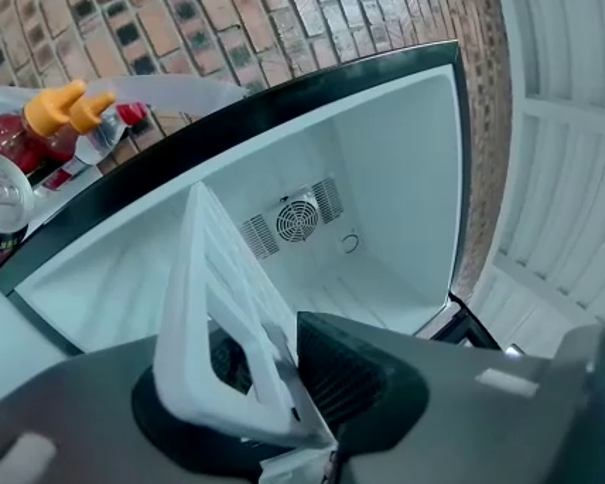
I need to know: is the round fan vent @ column 298, row 218 over 0.29 m from the camera? Write 1 for yes and 0 for no.
=> 1
I need to know: is the point at column 372, row 147 over 0.1 m from the camera? Write 1 for yes and 0 for no.
=> 1
I need to know: is the point at column 402, row 321 over 0.85 m from the camera? Write 1 for yes and 0 for no.
=> 0
I need to know: is the point at column 335, row 26 over 0.7 m from the camera? Write 1 for yes and 0 for no.
=> 0
I need to know: is the point at column 246, row 140 over 0.05 m from the camera? Write 1 for yes and 0 for no.
=> 1
